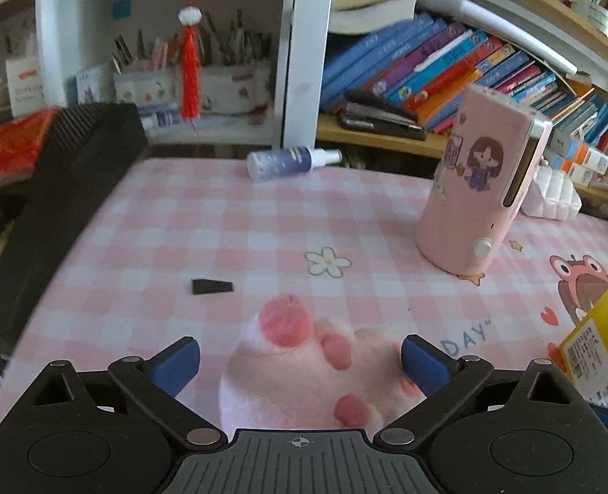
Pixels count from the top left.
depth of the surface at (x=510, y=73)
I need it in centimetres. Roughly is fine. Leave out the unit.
40
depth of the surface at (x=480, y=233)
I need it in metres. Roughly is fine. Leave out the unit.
0.26
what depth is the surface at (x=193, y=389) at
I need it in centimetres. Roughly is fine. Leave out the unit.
18
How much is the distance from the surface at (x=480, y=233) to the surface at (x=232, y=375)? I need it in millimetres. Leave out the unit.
229
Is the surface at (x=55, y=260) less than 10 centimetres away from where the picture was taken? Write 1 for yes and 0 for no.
0
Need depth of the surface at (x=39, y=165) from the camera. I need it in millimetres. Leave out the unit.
278
